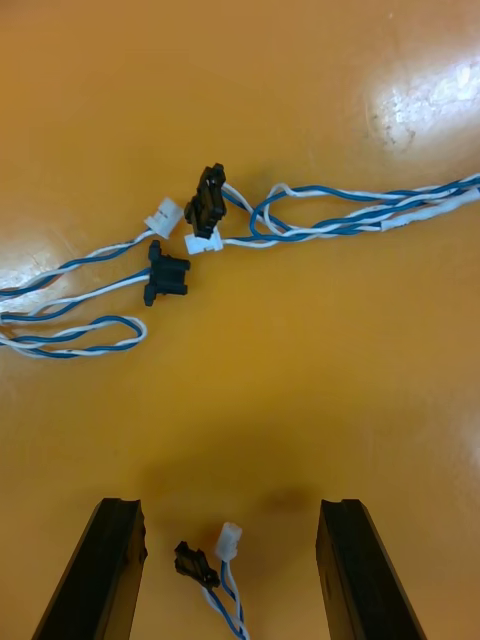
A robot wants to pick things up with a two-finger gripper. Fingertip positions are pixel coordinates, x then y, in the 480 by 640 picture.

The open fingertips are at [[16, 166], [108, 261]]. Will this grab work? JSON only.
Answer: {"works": false, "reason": "misses"}

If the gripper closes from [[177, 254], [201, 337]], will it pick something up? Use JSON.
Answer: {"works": false, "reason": "misses"}

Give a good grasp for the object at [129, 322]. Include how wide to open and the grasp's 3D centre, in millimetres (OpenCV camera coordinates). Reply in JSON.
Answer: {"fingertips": [[93, 284], [119, 366]], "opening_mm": 22, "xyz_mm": [-31, 2, 100]}

